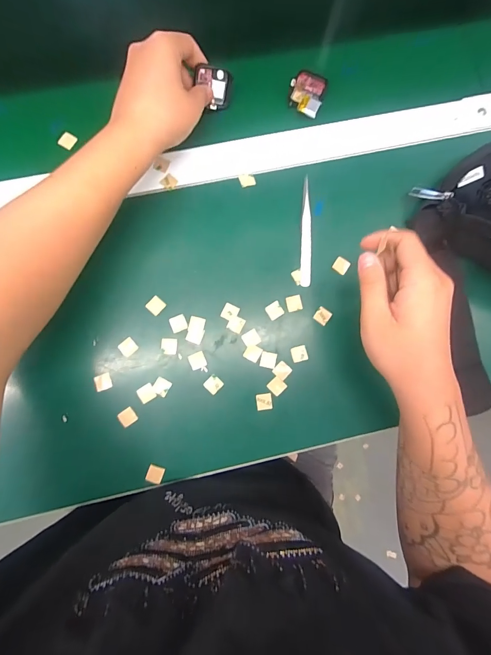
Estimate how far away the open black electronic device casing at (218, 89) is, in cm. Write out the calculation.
Opposite edges: (212, 66), (212, 111)
Real size across the line of sight ~ 4.9 cm
Size in pixels = 111 - 66 = 45 px
Focal length ~ 340 px
Depth = focal length * real size / size in pixels = 340 * 4.9 / 45 = 37.0 cm
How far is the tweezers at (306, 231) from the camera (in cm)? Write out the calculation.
Opposite edges: (307, 176), (304, 287)
Real size across the line of sight ~ 11.9 cm
Size in pixels = sqrt((307 - 304)**2 + (287 - 176)**2) = 111 px
Depth = focal length * real size / size in pixels = 340 * 11.9 / 111 = 36.5 cm
